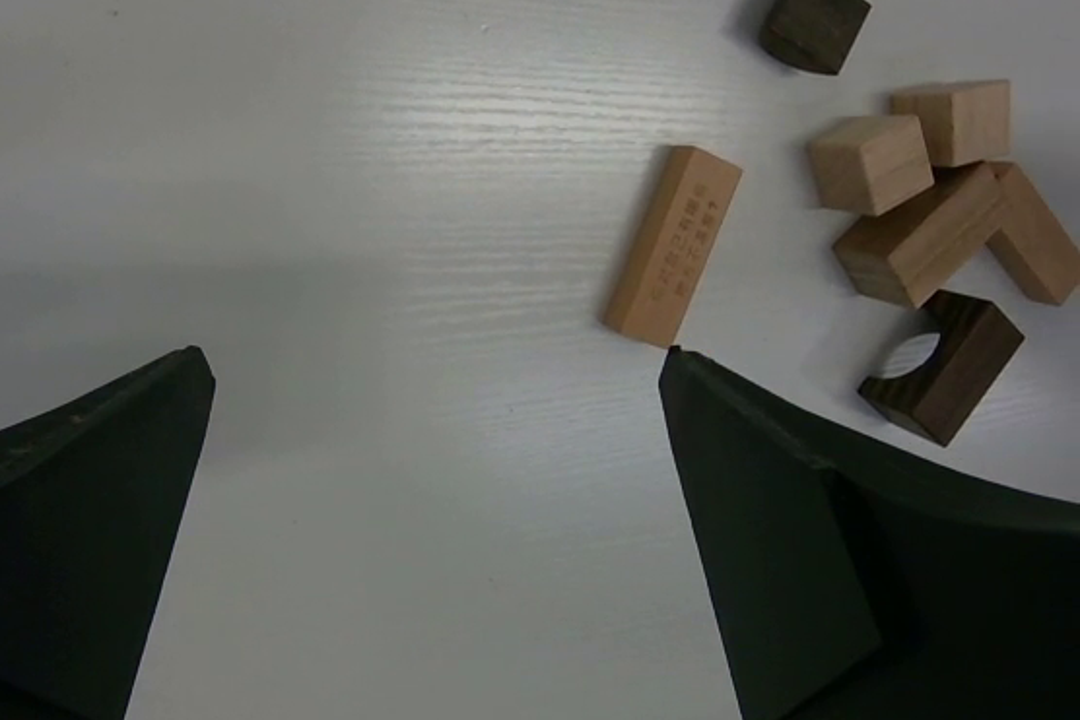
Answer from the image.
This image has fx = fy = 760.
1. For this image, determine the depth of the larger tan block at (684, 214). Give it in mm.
283 mm.
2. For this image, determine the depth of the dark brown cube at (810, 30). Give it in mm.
280 mm.
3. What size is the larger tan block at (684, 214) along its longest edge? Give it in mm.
74 mm.
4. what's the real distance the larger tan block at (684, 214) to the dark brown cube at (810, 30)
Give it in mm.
83 mm.
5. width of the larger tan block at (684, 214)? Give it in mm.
28 mm.
